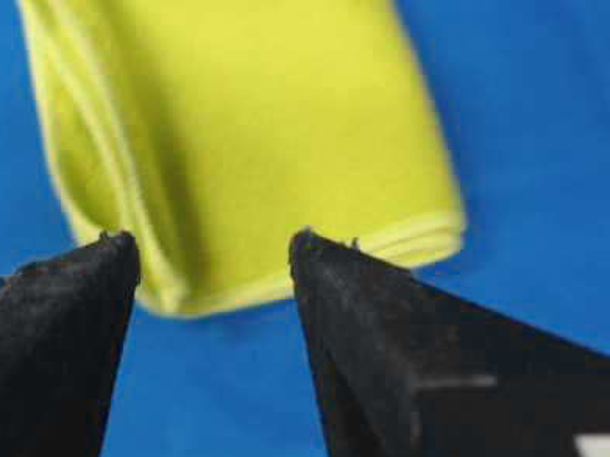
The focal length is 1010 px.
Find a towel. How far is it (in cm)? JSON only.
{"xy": [251, 91], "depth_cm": 38.1}
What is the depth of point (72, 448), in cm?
12.3
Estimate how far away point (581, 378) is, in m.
0.09
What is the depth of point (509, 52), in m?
0.40
